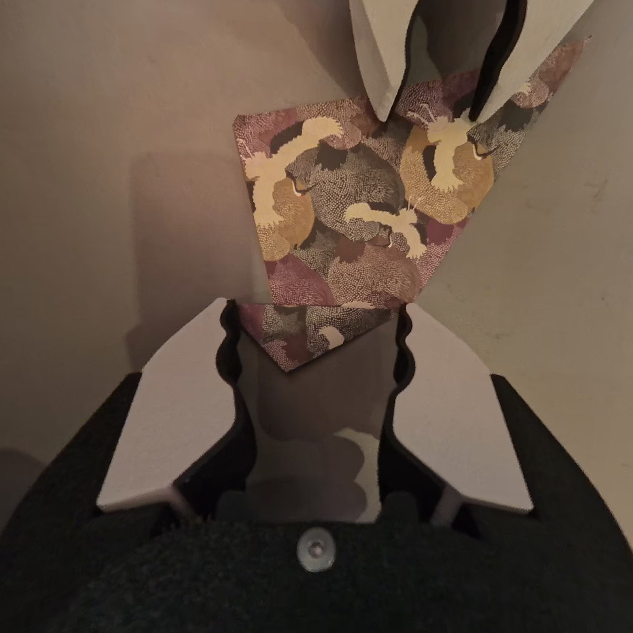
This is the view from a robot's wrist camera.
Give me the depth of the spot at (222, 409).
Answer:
roughly 7.6 cm
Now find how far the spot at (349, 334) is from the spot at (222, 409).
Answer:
roughly 8.0 cm
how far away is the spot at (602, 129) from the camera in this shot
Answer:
roughly 14.0 cm
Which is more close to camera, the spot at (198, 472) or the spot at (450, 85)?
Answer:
the spot at (198, 472)
